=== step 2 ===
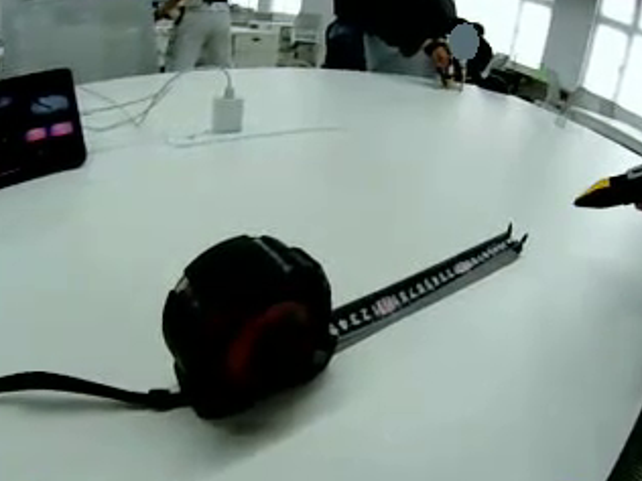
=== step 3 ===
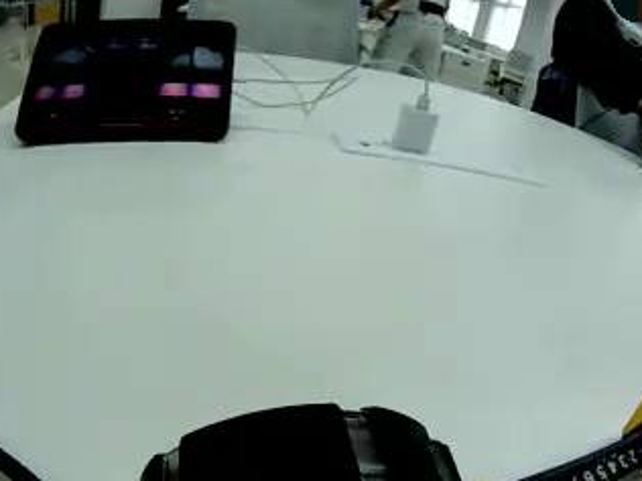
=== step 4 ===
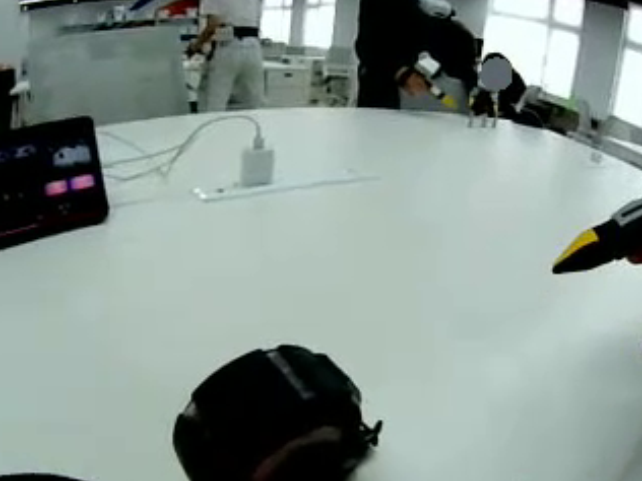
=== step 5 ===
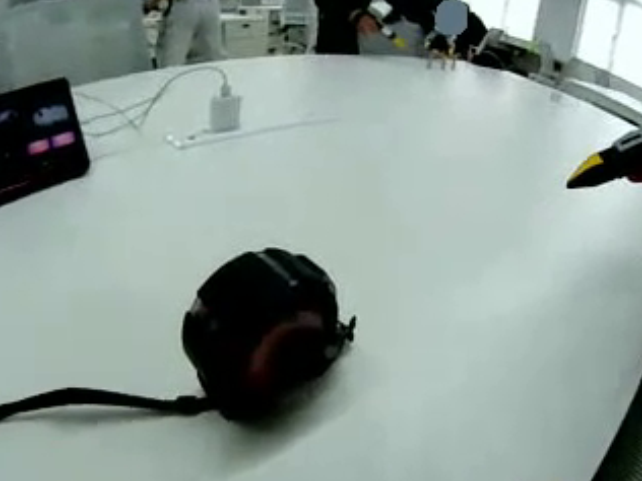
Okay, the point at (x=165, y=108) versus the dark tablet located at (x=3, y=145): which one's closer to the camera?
the dark tablet located at (x=3, y=145)

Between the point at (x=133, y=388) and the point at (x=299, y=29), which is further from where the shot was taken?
the point at (x=299, y=29)

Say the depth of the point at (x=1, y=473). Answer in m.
0.166m

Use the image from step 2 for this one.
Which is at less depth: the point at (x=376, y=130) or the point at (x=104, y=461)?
the point at (x=104, y=461)

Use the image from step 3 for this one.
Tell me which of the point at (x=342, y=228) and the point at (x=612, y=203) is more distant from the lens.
the point at (x=612, y=203)

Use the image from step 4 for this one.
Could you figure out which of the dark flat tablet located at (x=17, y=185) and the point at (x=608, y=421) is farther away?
the dark flat tablet located at (x=17, y=185)

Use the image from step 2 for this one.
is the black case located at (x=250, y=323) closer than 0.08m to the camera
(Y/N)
N

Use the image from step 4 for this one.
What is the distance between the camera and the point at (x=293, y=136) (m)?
0.904m

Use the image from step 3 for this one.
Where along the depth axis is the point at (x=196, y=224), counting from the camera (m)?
0.291m

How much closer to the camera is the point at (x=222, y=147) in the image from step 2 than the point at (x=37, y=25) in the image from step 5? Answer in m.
0.276m

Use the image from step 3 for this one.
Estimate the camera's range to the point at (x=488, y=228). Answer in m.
0.375m

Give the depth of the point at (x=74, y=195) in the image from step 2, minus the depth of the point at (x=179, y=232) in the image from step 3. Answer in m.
0.122m

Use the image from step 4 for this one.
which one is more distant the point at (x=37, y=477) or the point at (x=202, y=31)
the point at (x=202, y=31)

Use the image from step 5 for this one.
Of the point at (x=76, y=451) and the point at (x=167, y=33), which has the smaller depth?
the point at (x=76, y=451)

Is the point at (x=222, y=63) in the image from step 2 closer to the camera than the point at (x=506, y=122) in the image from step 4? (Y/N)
N

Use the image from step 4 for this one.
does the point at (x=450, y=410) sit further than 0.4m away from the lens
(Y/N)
N

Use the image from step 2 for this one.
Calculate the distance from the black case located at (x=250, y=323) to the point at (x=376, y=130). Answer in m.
0.620m

